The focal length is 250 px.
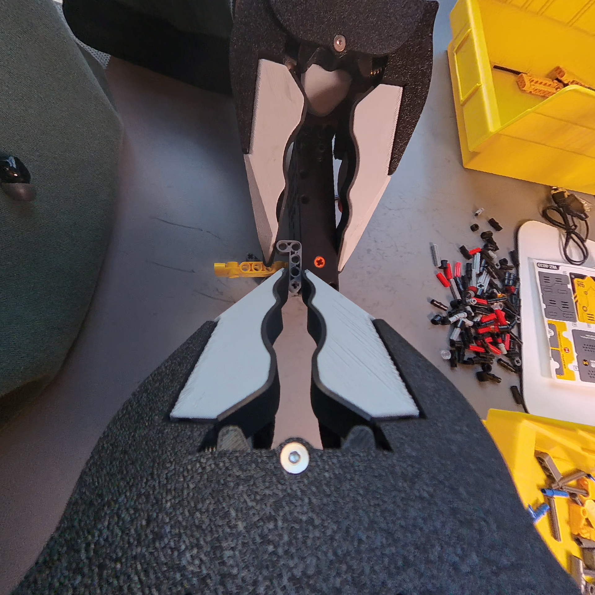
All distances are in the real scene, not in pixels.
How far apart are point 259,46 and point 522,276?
1.033 ft

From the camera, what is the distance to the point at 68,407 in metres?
0.164

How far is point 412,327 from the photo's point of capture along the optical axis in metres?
0.231

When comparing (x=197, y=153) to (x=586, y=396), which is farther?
(x=586, y=396)

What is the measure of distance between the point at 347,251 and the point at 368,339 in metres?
0.088

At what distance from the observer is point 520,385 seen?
24.1 centimetres

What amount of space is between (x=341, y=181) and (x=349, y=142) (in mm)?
45

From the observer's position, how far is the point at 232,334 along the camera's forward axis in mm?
89

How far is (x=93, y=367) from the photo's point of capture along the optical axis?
172mm

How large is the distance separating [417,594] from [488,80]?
0.383 metres

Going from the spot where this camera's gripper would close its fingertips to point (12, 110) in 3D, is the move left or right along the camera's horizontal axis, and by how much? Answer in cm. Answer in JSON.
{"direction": "left", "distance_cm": 14.9}

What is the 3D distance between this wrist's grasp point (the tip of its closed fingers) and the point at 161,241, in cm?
12.3

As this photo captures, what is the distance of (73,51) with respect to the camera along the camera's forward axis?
16.2cm

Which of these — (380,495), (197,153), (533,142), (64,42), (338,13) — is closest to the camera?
(380,495)

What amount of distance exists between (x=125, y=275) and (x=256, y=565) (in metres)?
0.203

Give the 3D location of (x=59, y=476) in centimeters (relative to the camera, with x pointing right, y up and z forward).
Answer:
(-14.8, -11.1, 15.5)

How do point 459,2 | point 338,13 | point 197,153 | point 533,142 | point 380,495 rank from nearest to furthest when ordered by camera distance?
point 380,495, point 338,13, point 197,153, point 533,142, point 459,2

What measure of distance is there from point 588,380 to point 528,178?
23.1 cm

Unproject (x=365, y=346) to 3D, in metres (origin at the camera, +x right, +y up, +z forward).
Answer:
(0.023, -0.017, 0.084)

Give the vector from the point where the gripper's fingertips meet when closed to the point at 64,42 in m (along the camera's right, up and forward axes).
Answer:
(-0.146, 0.146, 0.004)

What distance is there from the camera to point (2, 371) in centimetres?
12.4

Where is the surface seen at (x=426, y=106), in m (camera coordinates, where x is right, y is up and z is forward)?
(0.155, 0.230, 0.301)

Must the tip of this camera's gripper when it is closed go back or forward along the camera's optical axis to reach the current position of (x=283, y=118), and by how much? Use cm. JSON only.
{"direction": "back", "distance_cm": 2.5}

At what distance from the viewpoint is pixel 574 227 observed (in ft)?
0.934

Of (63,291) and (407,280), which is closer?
(63,291)

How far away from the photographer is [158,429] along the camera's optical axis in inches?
2.38

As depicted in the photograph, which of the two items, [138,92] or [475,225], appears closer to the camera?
[138,92]
